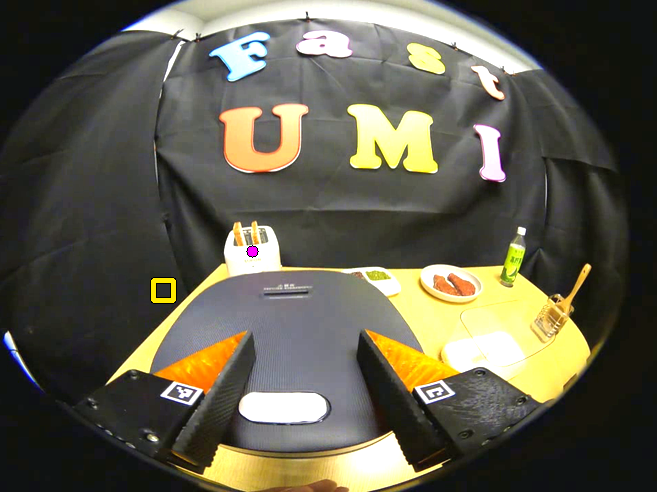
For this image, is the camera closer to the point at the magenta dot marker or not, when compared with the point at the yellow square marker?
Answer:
yes
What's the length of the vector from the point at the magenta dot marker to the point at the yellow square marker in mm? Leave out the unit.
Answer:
579
